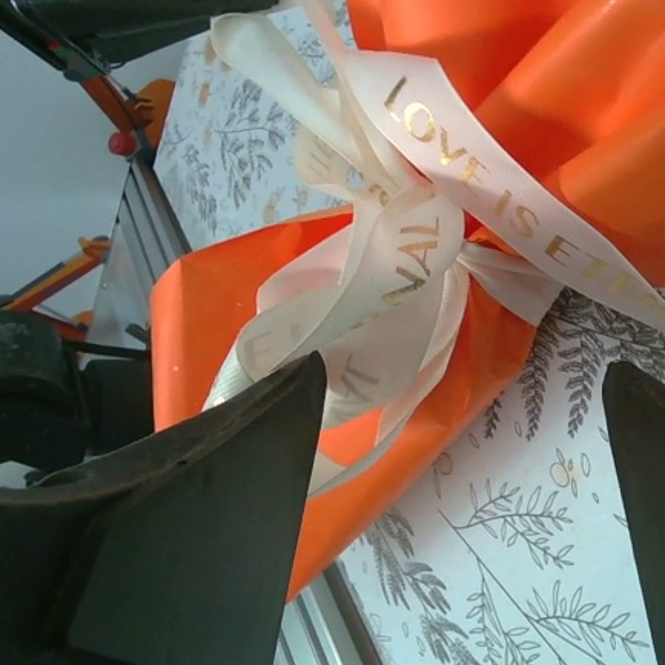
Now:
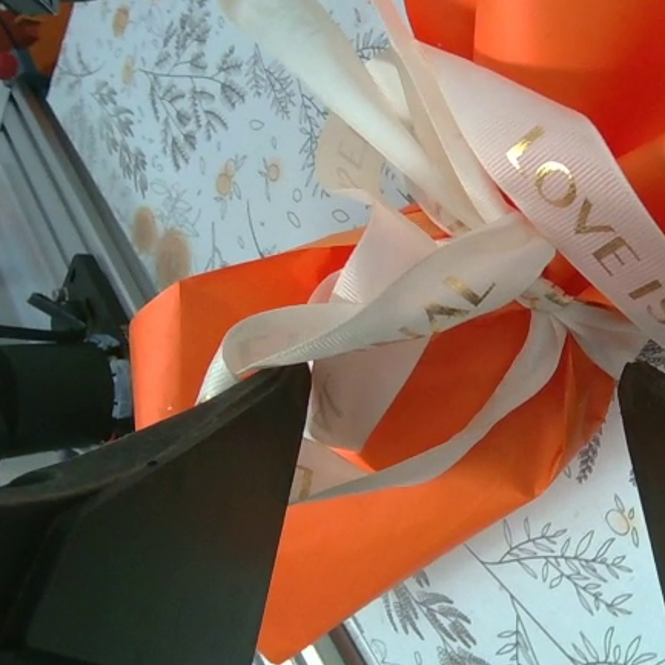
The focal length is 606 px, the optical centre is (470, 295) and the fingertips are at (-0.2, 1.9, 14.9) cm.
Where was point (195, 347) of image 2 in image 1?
[194, 318]
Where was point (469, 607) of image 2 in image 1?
[445, 573]
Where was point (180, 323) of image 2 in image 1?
[182, 297]
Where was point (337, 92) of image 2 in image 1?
[297, 103]
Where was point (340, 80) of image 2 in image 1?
[297, 92]
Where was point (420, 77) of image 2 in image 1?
[339, 69]
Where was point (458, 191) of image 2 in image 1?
[372, 157]
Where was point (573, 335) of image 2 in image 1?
[474, 276]
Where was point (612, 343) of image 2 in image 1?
[516, 285]
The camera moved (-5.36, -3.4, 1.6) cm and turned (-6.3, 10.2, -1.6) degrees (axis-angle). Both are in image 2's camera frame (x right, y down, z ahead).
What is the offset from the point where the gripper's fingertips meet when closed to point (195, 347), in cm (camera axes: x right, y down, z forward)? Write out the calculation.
Same point in image 1: (194, 318)
Lens distortion: small
With the camera's turn undone = (194, 318) rotated by (6.3, -10.2, 1.6) degrees = (50, 240)
Disparity in x = 50 − 195 = -145 px
Pixels from centre = 50 − 470 = -420 px
Depth = (focal length × move right − pixels from centre × move ahead) ÷ disparity = (606 × (-5.36) − (-420) × 1.6) ÷ (-145) = (-3248.16 − (-672)) ÷ (-145) = -2576.16 ÷ (-145) = 17.8 cm
Right of the camera = (x − centre x) × depth ÷ focal length = (195 − 470) × 17.8 ÷ 606 = -8.1 cm
Down from the camera = (y − centre y) × depth ÷ focal length = (347 − 295) × 17.8 ÷ 606 = 1.5 cm
Offset = (right, down, depth) − fingertips = (-8.1, 1.5, 17.8) − (-0.2, 1.9, 14.9) = (-7.9, -0.4, 2.9) cm
Is that point where the fingertips would close? no
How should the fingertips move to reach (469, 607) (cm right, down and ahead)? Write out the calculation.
Same point in image 1: (445, 573)
Lens distortion: small
With the camera's turn undone = (445, 573) rotated by (6.3, -10.2, 1.6) degrees = (332, 499)
Disparity in x = 332 − 469 = -137 px
Pixels from centre = 332 − 470 = -138 px
Depth = (focal length × move right − pixels from centre × move ahead) ÷ disparity = (606 × (-5.36) − (-138) × 1.6) ÷ (-137) = (-3248.16 − (-220.8)) ÷ (-137) = -3027.36 ÷ (-137) = 22.1 cm
Right of the camera = (x − centre x) × depth ÷ focal length = (469 − 470) × 22.1 ÷ 606 = 0.0 cm
Down from the camera = (y − centre y) × depth ÷ focal length = (607 − 295) × 22.1 ÷ 606 = 11.4 cm
Offset = (right, down, depth) − fingertips = (0.0, 11.4, 22.1) − (-0.2, 1.9, 14.9) = (0.2, 9.5, 7.2) cm
Is that point where the fingertips would close? no
